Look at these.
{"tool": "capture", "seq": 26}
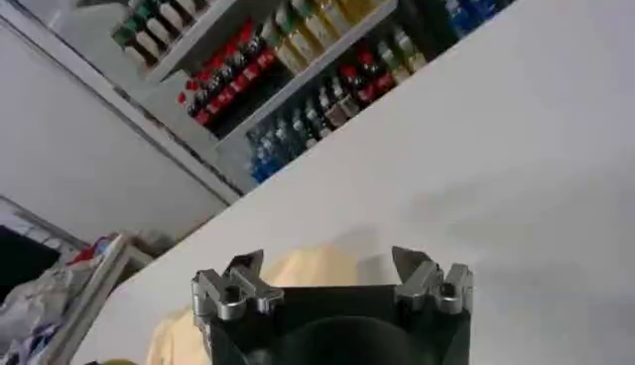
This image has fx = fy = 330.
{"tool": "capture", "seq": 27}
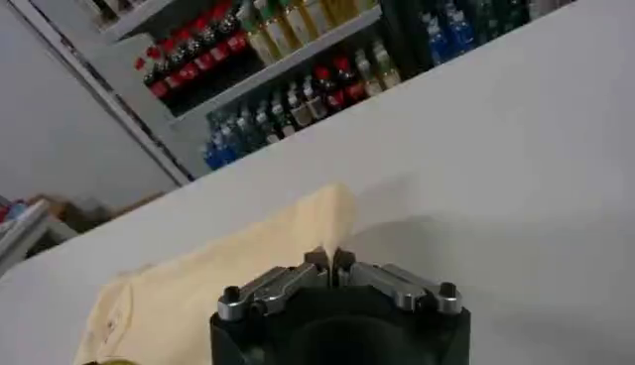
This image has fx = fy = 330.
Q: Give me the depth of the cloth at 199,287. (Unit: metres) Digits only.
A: 0.31
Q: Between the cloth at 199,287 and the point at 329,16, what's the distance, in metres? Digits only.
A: 1.02
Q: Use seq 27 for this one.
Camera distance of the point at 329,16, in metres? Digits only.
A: 1.07
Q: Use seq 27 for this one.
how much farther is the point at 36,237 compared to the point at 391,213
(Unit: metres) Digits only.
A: 0.76
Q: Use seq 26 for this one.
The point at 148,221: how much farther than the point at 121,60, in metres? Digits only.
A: 1.26
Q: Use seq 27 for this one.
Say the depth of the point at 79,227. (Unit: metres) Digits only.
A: 2.52
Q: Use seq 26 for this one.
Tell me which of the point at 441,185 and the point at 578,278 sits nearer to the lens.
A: point at 578,278
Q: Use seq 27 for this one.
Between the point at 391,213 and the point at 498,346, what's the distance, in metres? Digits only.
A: 0.13
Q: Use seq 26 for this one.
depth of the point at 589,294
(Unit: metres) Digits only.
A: 0.18
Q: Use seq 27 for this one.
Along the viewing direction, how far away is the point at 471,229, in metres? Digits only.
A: 0.23
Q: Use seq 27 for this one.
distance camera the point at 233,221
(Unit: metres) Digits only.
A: 0.39
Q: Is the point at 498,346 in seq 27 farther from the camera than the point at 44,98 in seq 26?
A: No
